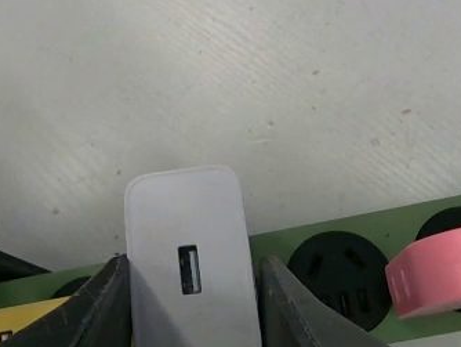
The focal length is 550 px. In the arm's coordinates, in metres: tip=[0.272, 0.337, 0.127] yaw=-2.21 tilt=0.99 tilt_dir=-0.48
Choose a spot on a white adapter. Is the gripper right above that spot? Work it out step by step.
White adapter: at (192, 279)
Spot straight below the gripper: (196, 270)
Error right in the image ≈ 0.002 m
Error up in the image ≈ -0.002 m
Image right, in the arm's axes = (cos(yaw), sin(yaw)) = (cos(-2.21), sin(-2.21)) = (-0.597, -0.803)
Image up, in the arm's axes = (-sin(yaw), cos(yaw)) = (0.803, -0.597)
Move = error right × image right + error up × image up = 0.002 × (-0.597, -0.803) + (-0.002) × (0.803, -0.597) = (-0.003, 0.000) m
Target = tip + move = (0.272, 0.337) + (-0.003, 0.000) = (0.269, 0.337) m
Length of the move = √((-0.003)² + 0.000²) = 0.003 m
Lined up (within 0.02 m)? 0.003 < 0.02, so yes
